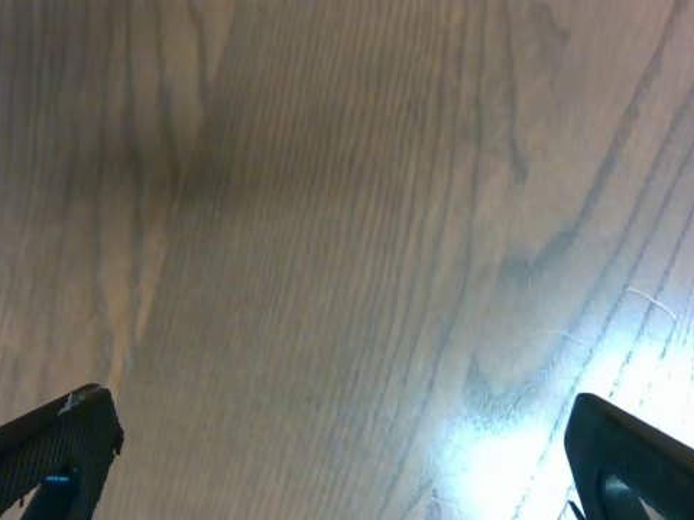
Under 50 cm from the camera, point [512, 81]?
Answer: Yep
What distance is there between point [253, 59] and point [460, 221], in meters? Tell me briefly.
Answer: The actual distance between point [253, 59] and point [460, 221] is close to 0.145 m.
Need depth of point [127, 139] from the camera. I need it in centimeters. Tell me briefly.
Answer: Point [127, 139] appears at a camera distance of 26.4 cm.
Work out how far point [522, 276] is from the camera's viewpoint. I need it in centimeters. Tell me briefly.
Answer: The depth of point [522, 276] is 25.5 cm.
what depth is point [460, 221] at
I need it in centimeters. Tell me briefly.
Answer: The range from the camera to point [460, 221] is 25.6 cm.
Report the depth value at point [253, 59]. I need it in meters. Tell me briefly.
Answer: The z-distance from the camera to point [253, 59] is 0.259 m.
